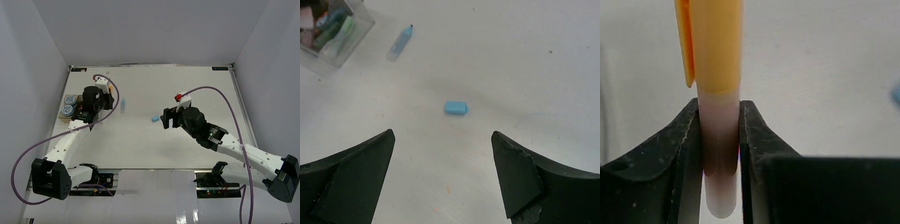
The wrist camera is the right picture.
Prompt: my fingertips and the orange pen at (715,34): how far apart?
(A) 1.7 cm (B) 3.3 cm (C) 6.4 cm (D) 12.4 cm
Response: C

